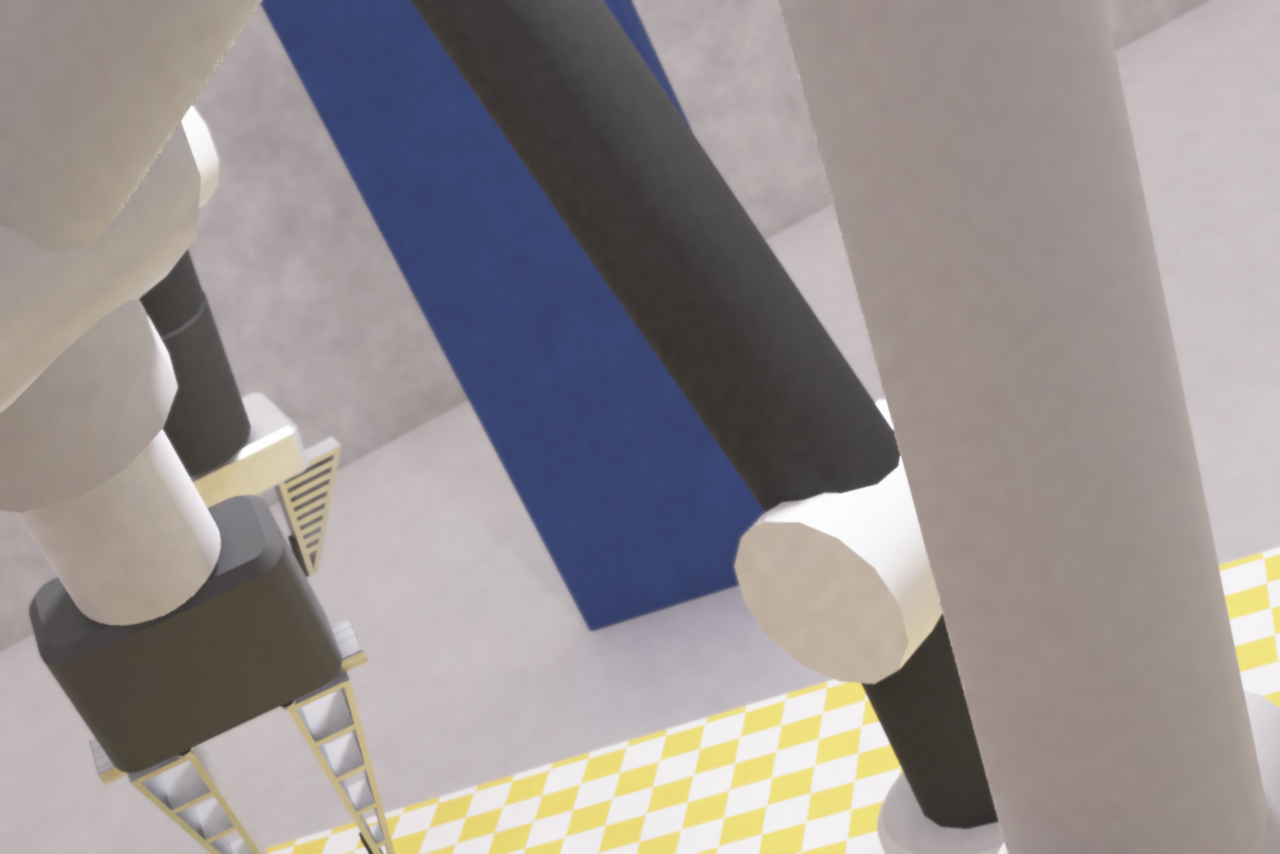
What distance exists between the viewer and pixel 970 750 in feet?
2.958

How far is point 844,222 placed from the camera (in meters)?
0.537

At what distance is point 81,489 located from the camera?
0.629 meters

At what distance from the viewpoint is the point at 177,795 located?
29.64 inches

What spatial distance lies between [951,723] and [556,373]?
1.859m

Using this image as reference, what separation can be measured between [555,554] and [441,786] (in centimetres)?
31.2

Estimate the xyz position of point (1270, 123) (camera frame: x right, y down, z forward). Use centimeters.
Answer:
(88.0, -42.3, 336.2)

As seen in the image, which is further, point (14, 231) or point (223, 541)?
point (223, 541)

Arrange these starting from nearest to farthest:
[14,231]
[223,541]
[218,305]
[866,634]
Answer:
[14,231] → [223,541] → [866,634] → [218,305]

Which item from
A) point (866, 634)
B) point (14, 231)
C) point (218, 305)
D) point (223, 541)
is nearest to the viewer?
point (14, 231)

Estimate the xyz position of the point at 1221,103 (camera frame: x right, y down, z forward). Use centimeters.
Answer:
(84.7, -47.1, 350.9)

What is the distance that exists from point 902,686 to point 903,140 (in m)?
0.418

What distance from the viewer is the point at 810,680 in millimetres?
2567

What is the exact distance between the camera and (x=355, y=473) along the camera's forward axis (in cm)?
372.8

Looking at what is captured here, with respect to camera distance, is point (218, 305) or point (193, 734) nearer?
point (193, 734)

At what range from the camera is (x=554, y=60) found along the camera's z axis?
82.9 centimetres

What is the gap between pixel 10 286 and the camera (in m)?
0.568

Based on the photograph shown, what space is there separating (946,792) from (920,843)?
0.025 m

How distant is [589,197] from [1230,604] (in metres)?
0.372

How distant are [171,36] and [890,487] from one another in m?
0.397

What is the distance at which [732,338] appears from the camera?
33.51 inches

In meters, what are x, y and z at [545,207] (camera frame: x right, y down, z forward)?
(-0.104, -0.241, 2.644)

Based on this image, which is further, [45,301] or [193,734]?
[193,734]
